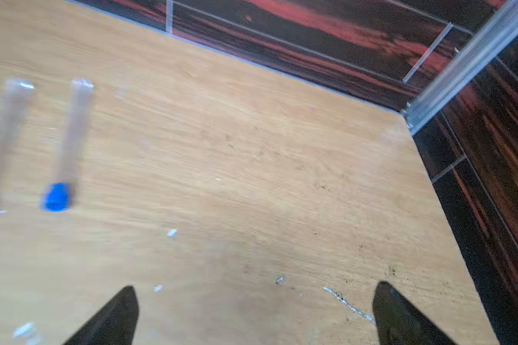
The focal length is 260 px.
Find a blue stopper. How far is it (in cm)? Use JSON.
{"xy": [58, 201], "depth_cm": 22.0}
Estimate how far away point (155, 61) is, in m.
0.38
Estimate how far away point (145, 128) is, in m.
0.30
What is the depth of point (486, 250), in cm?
35.4
